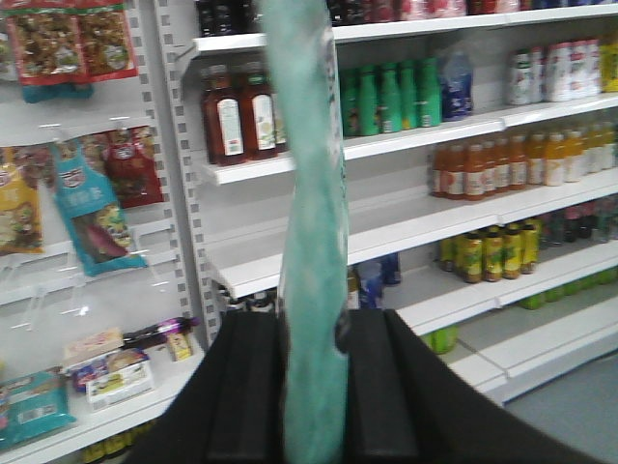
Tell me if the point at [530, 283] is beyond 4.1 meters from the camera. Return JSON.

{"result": false}

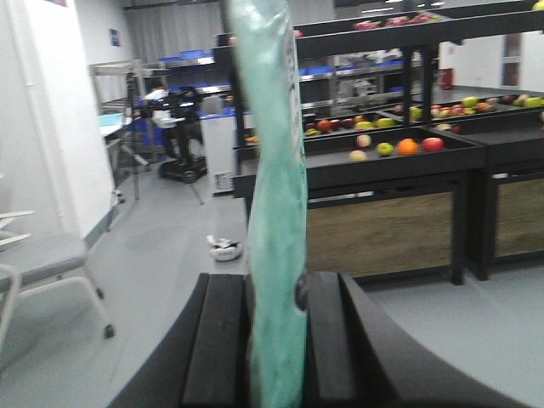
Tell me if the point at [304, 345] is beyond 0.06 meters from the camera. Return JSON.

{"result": true}

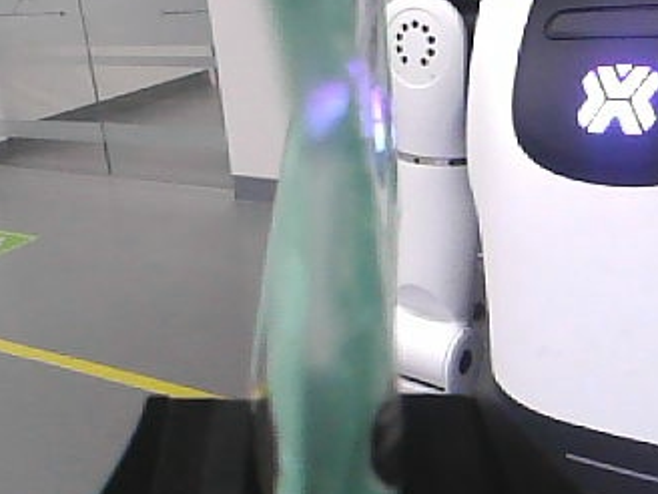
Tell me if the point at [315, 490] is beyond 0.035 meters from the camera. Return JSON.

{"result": true}

